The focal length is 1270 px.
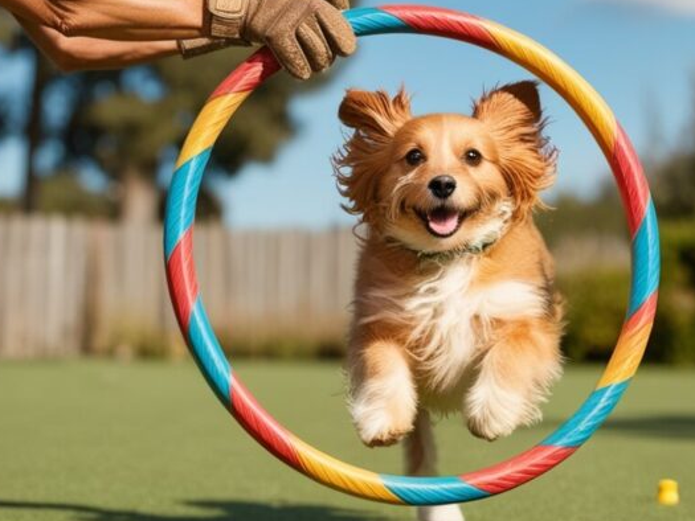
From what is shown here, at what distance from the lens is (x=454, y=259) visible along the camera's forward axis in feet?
12.3

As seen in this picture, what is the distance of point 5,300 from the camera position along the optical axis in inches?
744

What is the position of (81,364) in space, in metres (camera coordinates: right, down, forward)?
(-3.48, 1.36, 16.93)

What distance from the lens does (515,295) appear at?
3.77 m

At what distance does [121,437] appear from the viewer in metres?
7.81

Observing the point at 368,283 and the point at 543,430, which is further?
the point at 543,430

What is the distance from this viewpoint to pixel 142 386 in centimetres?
1248

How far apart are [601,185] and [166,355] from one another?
14602 mm

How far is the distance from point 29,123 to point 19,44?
177 cm

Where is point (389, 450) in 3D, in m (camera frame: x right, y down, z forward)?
(0.26, 1.18, 7.88)

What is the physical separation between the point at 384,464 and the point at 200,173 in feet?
12.5

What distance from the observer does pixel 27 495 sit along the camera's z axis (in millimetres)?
5370

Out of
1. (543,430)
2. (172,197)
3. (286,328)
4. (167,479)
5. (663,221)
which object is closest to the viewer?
(172,197)

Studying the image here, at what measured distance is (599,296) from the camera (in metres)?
17.2

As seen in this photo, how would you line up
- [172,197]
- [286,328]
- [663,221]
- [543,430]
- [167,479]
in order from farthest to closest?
1. [663,221]
2. [286,328]
3. [543,430]
4. [167,479]
5. [172,197]

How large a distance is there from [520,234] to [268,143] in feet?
78.6

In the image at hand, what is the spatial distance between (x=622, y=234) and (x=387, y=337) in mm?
18902

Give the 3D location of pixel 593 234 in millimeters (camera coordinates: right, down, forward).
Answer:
(4087, -429, 20806)

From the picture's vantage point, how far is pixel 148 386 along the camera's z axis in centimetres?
1252

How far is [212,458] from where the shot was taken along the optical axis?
6767 millimetres

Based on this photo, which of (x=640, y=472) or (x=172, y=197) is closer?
(x=172, y=197)

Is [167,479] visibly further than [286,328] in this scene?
No

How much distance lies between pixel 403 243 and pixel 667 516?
71.6 inches
